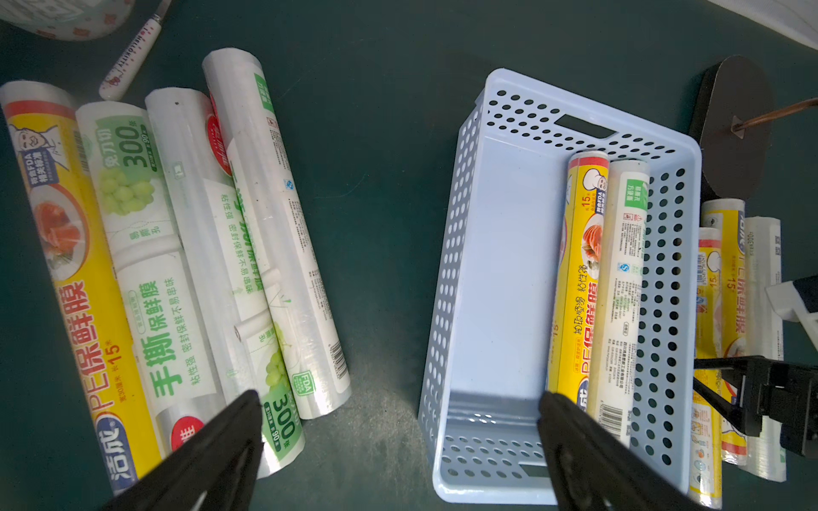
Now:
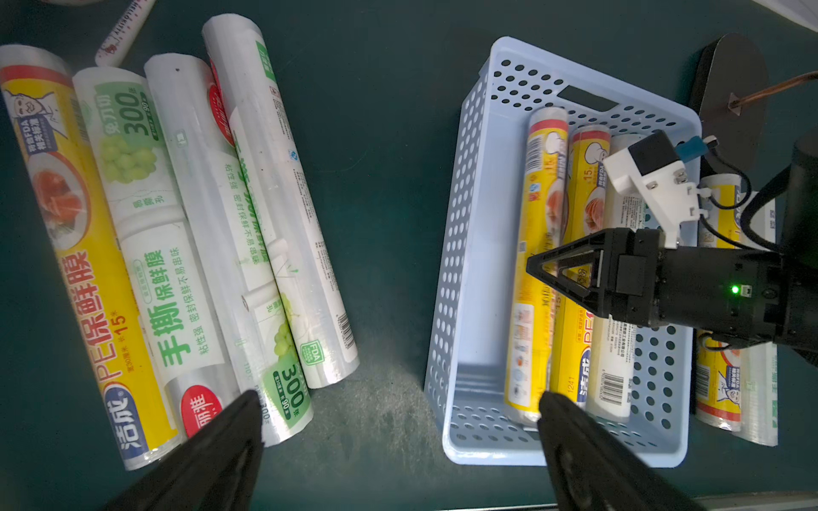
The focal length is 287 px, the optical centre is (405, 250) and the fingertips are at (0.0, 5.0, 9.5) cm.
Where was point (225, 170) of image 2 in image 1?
[221, 200]
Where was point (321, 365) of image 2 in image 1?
[313, 395]
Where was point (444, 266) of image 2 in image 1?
[439, 293]
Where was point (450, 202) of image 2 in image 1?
[446, 229]
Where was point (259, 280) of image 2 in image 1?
[252, 310]
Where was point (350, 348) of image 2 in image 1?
[342, 379]
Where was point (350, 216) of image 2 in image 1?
[346, 243]
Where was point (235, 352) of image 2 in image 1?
[227, 382]
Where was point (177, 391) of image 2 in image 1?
[167, 422]
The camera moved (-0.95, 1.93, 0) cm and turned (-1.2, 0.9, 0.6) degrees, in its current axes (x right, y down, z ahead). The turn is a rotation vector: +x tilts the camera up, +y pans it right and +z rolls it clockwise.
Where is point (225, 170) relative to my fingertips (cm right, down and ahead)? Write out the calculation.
Match in image 1: (221, 200)
Lens distortion: small
Corrected for the turn = (221, 200) rotated by (1.2, -0.9, -0.6) degrees = (213, 195)
Parallax in y = 195 - 170 = 25 px
Pixels from centre = 195 - 250 = -55 px
Depth = (focal length · move down - pixels from centre · move ahead) / parallax = (287 · 1.93 - (-55) · 0) / 25 = (553.91 - 0) / 25 = 553.91 / 25 = 22.2 cm
Right of the camera ≈ -14.0 cm
Down from the camera ≈ -5.9 cm
Offset = (right, down, depth) - fingertips = (-14.0, -5.9, 22.2) - (0.0, 5.0, 9.5) = (-14.0, -10.9, 12.7) cm
Would closing now pinch that exact spot? no
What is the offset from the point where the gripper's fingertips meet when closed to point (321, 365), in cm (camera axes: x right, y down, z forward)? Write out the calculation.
Match in image 1: (313, 395)
Lens distortion: small
Corrected for the turn = (313, 395) rotated by (1.2, -0.9, -0.6) degrees = (310, 389)
Parallax in y = 389 - 365 = 24 px
Pixels from centre = 389 - 250 = 139 px
Depth = (focal length · move down - pixels from centre · move ahead) / parallax = (287 · 1.93 - 139 · 0) / 24 = (553.91 - 0) / 24 = 553.91 / 24 = 23.1 cm
Right of the camera ≈ -6.8 cm
Down from the camera ≈ 8.7 cm
Offset = (right, down, depth) - fingertips = (-6.8, 8.7, 23.1) - (0.0, 5.0, 9.5) = (-6.8, 3.7, 13.6) cm
Would closing now pinch that exact spot? no
